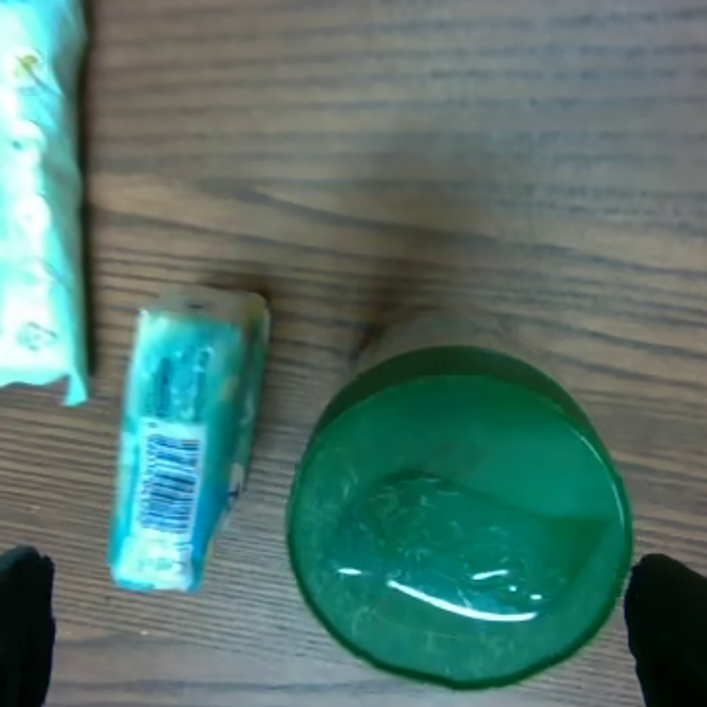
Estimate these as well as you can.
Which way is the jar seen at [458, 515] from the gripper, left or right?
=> For the jar seen at [458, 515], it's right.
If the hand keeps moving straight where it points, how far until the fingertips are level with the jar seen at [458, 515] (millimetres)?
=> Still 24 millimetres.
